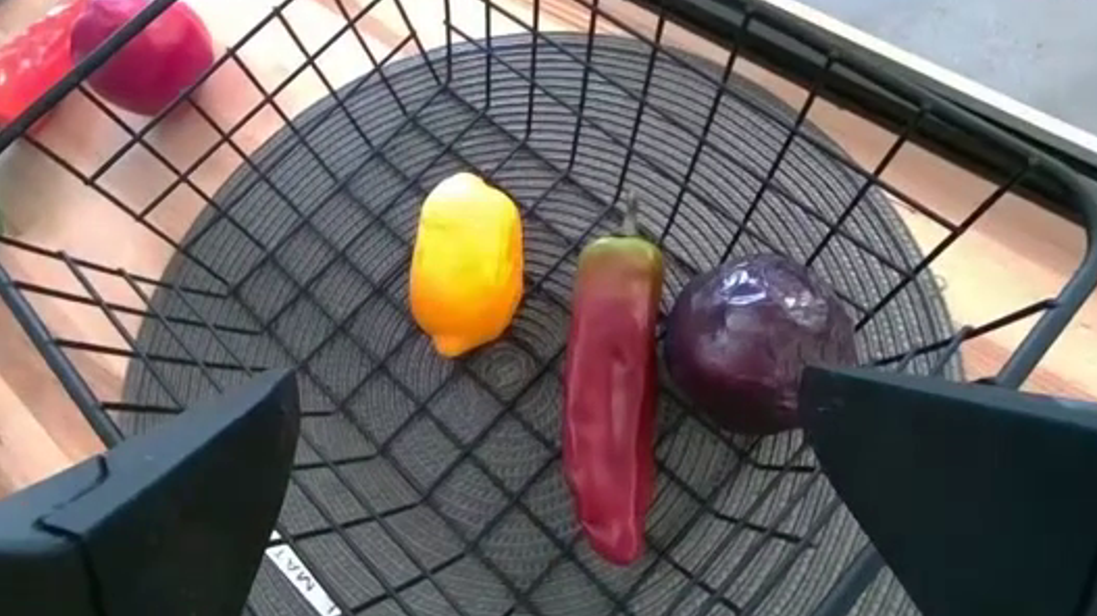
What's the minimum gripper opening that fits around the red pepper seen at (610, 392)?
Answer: Around 35 mm across.
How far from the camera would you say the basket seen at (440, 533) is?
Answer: About 279 mm from the camera.
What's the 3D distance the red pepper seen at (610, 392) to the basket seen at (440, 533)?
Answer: Looks like 94 mm.
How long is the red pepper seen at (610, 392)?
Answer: Approximately 123 mm.
